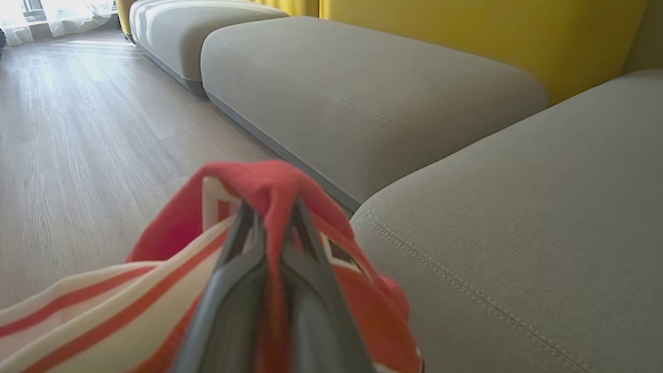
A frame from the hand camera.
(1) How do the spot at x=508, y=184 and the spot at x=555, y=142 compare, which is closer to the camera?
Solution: The spot at x=508, y=184
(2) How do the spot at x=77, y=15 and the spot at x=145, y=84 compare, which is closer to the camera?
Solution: The spot at x=145, y=84
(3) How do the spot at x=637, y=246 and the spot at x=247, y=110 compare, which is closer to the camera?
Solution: The spot at x=637, y=246
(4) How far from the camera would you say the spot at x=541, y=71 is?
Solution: 1120mm
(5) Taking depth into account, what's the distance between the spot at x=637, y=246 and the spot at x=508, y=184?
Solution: 174mm
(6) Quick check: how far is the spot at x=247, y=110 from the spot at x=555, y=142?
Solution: 960mm
